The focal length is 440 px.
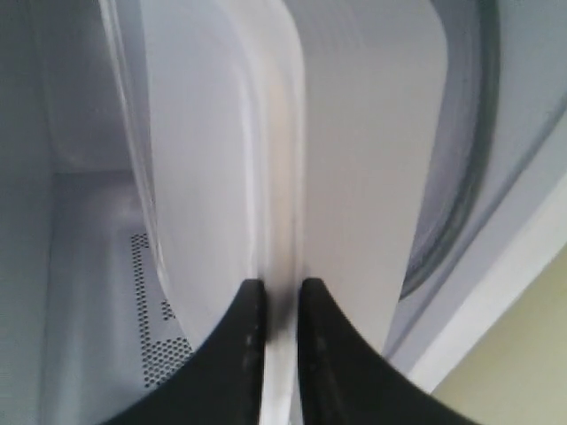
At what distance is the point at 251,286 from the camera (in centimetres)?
11.0

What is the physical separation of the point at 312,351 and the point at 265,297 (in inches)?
0.87

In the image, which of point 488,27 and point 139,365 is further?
point 139,365

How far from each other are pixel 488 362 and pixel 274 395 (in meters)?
0.155

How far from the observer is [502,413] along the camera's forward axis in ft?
0.730

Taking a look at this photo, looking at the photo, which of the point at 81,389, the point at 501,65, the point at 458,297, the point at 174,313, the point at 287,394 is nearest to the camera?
the point at 287,394

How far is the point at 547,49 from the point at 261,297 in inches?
4.51

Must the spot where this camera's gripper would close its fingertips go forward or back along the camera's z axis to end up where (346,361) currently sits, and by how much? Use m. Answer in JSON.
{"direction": "back", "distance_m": 0.042}

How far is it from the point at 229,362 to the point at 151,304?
0.272m

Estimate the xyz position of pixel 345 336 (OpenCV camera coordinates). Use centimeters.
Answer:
(1.3, 2.8, 8.7)

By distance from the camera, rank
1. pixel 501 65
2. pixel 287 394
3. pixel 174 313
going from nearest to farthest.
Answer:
pixel 287 394, pixel 501 65, pixel 174 313

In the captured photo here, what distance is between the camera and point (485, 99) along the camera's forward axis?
15.8 centimetres

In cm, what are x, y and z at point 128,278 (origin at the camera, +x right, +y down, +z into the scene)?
(-12.0, 6.5, 34.3)

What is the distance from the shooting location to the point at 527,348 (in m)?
0.206

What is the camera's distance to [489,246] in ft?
0.548

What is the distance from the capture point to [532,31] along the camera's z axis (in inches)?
5.44

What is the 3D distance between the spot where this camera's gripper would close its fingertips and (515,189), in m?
0.092

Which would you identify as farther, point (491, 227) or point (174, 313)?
point (174, 313)

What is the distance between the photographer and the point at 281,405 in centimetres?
12.6

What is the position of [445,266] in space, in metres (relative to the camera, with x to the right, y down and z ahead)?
(0.069, 0.030, 0.186)

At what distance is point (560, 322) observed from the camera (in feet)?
0.623

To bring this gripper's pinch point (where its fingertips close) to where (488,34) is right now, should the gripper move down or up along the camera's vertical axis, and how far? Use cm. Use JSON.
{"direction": "up", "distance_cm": 8.8}

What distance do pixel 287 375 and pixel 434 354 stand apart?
0.121m

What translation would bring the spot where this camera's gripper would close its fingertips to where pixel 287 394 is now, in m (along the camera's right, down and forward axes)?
(0.002, 0.025, 0.004)

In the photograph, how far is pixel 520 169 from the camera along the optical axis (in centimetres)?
14.8

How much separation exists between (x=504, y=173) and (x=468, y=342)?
0.316 feet

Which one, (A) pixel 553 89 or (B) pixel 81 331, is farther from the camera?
(B) pixel 81 331
